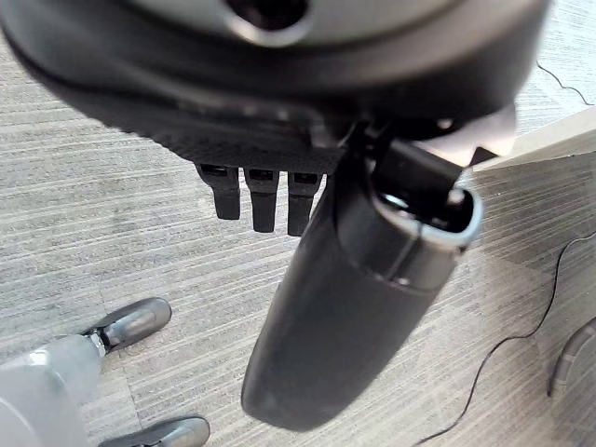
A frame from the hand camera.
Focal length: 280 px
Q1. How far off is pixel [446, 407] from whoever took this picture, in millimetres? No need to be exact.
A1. 831 mm

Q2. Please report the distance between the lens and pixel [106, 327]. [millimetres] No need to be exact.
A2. 536 mm

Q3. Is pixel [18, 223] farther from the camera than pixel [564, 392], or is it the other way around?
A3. Pixel [564, 392]

